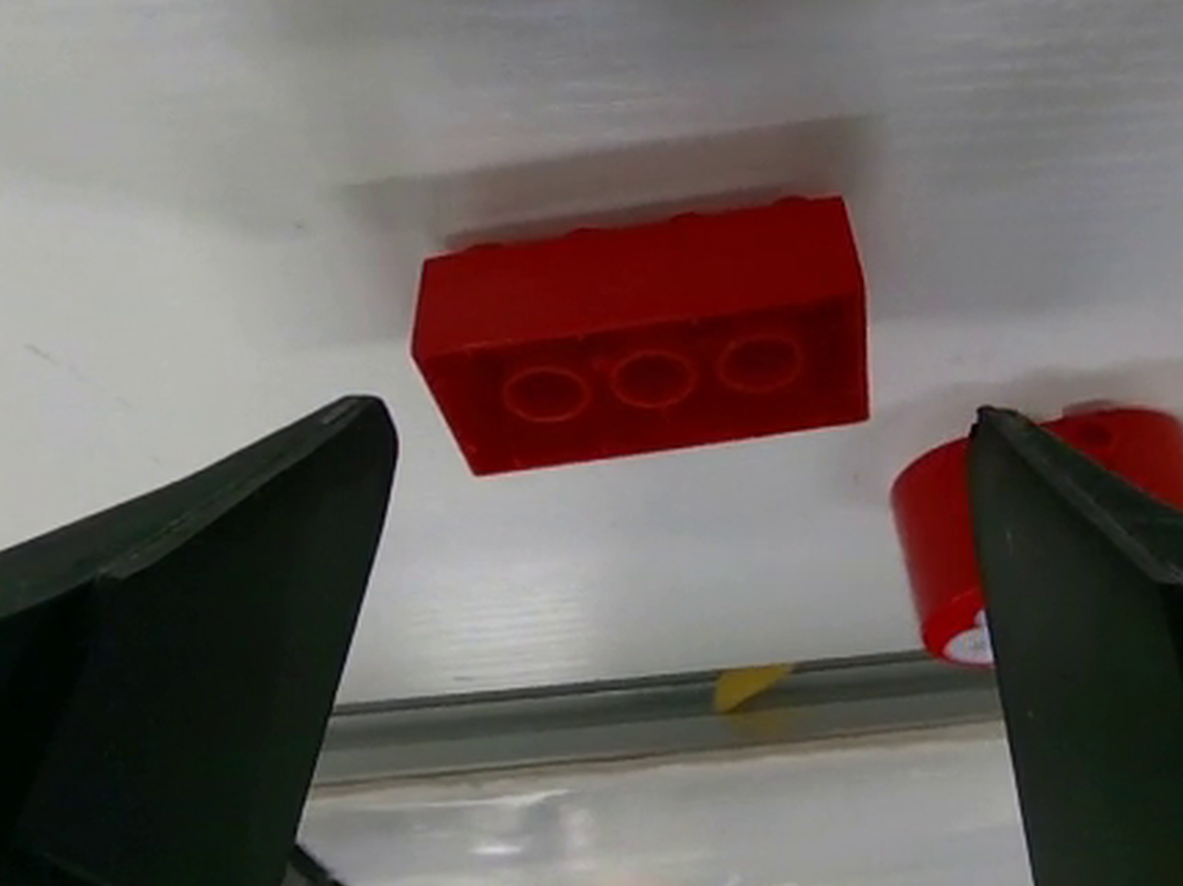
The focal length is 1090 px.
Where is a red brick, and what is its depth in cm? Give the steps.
Location: (647, 334)
Endpoints: (418, 371), (864, 304)
Size in the image = √((864 - 418)² + (371 - 304)²) = 451 px
Actual size ≈ 6.4 cm
Distance = focal length × actual size / size in the image = 1090 × 6.4 / 451 = 15.5 cm
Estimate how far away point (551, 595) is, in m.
0.248
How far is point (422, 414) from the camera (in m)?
0.196
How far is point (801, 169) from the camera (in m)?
0.161
